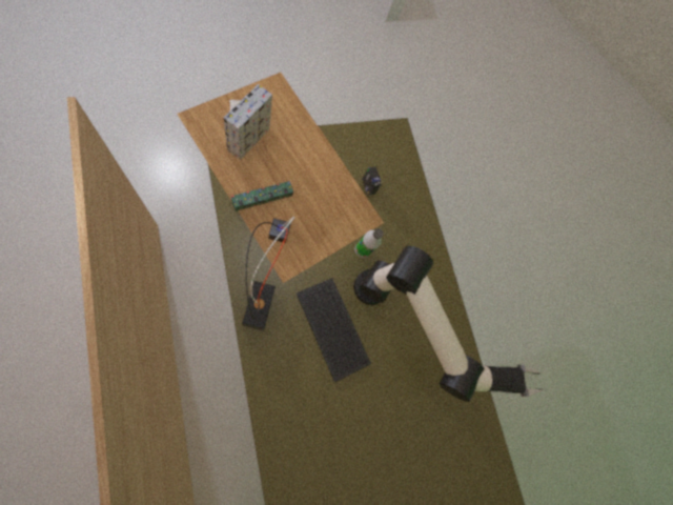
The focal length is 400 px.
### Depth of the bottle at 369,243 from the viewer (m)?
1.24m

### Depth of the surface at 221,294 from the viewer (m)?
2.02m

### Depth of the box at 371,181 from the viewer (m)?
1.36m

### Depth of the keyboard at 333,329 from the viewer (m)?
1.26m

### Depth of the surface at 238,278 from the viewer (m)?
1.26m

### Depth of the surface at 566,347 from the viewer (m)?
2.34m

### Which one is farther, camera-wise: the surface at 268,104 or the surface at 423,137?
The surface at 423,137

